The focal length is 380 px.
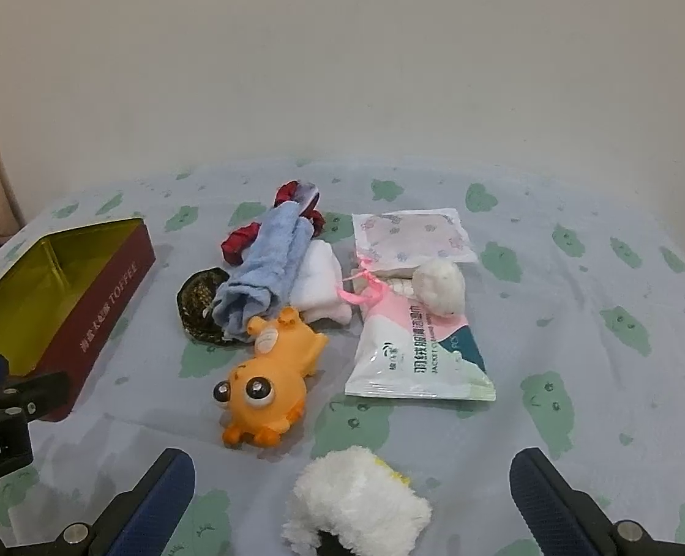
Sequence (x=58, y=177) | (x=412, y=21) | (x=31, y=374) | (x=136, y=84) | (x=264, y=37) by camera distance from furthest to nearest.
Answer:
(x=58, y=177) → (x=136, y=84) → (x=264, y=37) → (x=412, y=21) → (x=31, y=374)

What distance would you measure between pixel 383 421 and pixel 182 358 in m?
0.161

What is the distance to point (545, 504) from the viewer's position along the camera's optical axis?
7.1 centimetres

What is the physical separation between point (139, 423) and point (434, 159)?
1.668 feet

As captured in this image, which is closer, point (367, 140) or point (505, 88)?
point (505, 88)

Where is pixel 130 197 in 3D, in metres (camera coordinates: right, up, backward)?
(-0.363, 0.152, -0.573)

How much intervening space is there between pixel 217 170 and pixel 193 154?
0.186 feet

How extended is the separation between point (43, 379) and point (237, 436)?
11.7 centimetres

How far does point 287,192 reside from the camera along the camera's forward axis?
40.6 centimetres

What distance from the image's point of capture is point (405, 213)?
0.345 meters

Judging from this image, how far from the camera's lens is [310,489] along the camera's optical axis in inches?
5.98

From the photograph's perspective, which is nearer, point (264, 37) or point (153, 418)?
point (153, 418)

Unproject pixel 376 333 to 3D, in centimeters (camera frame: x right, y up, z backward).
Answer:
(2.3, -3.6, -24.7)

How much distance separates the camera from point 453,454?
0.649ft

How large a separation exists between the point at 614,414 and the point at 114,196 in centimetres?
77.0

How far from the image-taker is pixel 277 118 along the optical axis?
54.6 cm

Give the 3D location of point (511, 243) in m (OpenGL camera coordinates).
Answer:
(0.189, 0.045, -0.396)

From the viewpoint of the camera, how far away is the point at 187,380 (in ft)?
0.823

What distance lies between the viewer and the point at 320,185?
52.5 centimetres

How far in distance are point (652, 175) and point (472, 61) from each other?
1.121 feet

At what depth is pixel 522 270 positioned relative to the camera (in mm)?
355

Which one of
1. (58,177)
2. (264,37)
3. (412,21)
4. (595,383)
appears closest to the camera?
(595,383)

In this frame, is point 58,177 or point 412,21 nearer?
point 412,21
